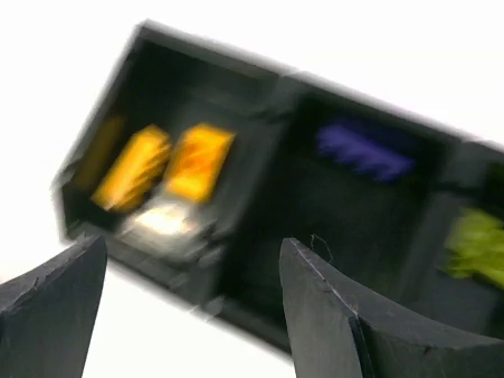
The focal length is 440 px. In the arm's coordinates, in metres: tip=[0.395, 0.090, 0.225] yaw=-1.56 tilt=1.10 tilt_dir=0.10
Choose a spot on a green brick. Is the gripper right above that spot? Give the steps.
Green brick: at (500, 253)
Where the gripper would land: (251, 271)
Gap right in the image ≈ 0.176 m
Gap up in the image ≈ 0.010 m
Image right, in the arm's axes = (cos(yaw), sin(yaw)) = (cos(-1.56), sin(-1.56)) = (0.011, -1.000)
Image up, in the arm's axes = (-sin(yaw), cos(yaw)) = (1.000, 0.011)
Move = gap right × image right + gap up × image up = 0.176 × (0.011, -1.000) + 0.010 × (1.000, 0.011) = (0.012, -0.176) m
Goal = tip + move = (0.395, 0.090) + (0.012, -0.176) = (0.407, -0.086) m
Distance to move = √(0.012² + (-0.176)²) = 0.176 m
Lined up (within 0.02 m)? 0.176 ≥ 0.02, so no
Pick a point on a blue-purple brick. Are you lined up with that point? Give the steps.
Blue-purple brick: at (363, 150)
Where the gripper would land: (251, 271)
Gap right in the image ≈ 0.087 m
Gap up in the image ≈ 0.083 m
Image right, in the arm's axes = (cos(yaw), sin(yaw)) = (cos(-1.56), sin(-1.56)) = (0.011, -1.000)
Image up, in the arm's axes = (-sin(yaw), cos(yaw)) = (1.000, 0.011)
Move = gap right × image right + gap up × image up = 0.087 × (0.011, -1.000) + 0.083 × (1.000, 0.011) = (0.084, -0.086) m
Goal = tip + move = (0.395, 0.090) + (0.084, -0.086) = (0.479, 0.004) m
Distance to move = √(0.084² + (-0.086)²) = 0.120 m
Lined up (within 0.02 m)? 0.120 ≥ 0.02, so no
